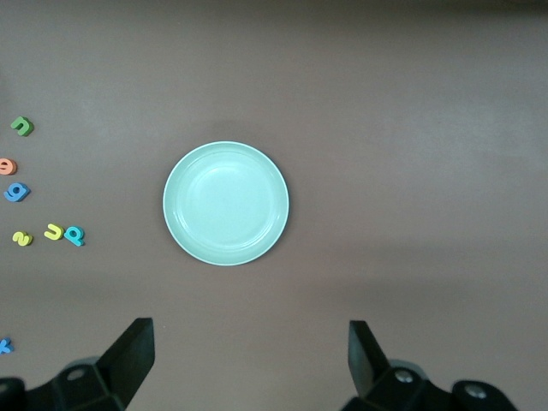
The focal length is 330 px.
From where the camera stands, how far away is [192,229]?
546 mm

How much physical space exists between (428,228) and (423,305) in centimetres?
13.7

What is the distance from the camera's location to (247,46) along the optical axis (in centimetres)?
52.7

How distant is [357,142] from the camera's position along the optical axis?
54.8 cm

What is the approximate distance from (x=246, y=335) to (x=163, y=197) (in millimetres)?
275

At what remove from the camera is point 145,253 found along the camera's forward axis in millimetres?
556

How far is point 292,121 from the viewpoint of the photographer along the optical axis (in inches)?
21.30

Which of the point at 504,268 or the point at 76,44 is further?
the point at 504,268

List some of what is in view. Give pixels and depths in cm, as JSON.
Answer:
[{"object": "pale green plate", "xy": [225, 202], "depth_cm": 54.5}]

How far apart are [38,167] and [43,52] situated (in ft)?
0.592

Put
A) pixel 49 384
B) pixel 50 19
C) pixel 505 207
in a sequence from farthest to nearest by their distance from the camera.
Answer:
pixel 505 207, pixel 50 19, pixel 49 384

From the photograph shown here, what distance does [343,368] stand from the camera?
0.587 m

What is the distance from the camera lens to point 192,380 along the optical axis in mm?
583

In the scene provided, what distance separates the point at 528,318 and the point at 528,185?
0.781ft

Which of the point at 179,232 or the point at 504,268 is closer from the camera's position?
the point at 179,232

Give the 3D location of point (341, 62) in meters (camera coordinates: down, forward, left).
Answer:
(-0.233, 0.534, -0.105)

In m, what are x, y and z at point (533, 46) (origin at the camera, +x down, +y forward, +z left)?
(-0.264, 0.542, -0.424)

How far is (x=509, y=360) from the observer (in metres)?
0.594
